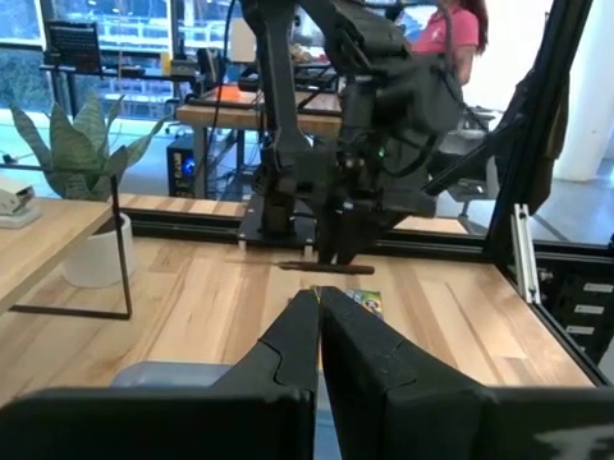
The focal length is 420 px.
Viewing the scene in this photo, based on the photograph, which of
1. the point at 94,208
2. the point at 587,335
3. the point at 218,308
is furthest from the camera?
the point at 587,335

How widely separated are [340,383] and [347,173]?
1.194 ft

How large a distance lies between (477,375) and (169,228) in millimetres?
499

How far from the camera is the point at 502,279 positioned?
664mm

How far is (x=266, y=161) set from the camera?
62.0 centimetres

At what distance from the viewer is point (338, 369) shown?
0.275 ft

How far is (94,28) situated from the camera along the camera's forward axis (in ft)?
11.04

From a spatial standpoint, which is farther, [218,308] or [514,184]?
[514,184]

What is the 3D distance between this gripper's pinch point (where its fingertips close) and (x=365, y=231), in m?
0.34

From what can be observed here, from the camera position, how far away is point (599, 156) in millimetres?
4057

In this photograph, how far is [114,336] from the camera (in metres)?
0.45

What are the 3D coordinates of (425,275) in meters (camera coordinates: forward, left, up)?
(0.649, -0.180, -0.070)

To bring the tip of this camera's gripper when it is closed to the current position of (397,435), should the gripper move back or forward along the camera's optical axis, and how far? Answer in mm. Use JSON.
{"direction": "back", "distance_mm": 54}

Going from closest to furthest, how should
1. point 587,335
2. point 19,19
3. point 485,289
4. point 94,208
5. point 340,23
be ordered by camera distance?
point 94,208 → point 340,23 → point 485,289 → point 587,335 → point 19,19

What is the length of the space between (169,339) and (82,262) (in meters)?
0.17

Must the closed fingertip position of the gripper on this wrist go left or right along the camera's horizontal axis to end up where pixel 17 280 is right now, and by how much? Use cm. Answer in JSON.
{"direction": "left", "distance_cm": 20.9}

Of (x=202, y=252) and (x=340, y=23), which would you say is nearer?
(x=340, y=23)

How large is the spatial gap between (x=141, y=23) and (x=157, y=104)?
2.252ft

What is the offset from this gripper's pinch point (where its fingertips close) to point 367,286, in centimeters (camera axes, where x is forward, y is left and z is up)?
(49.4, -8.4, -6.2)

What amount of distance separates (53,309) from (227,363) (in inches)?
9.17

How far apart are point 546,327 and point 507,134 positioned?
27.5cm

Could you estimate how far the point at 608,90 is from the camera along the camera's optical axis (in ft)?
12.58

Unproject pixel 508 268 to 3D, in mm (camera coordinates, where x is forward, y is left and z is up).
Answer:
(686, -322, -63)

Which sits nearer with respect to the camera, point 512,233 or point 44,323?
point 44,323

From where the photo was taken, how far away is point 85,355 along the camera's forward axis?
0.42 metres

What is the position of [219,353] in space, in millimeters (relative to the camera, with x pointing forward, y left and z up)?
(445, 96, -135)

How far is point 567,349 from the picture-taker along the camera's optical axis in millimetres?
515
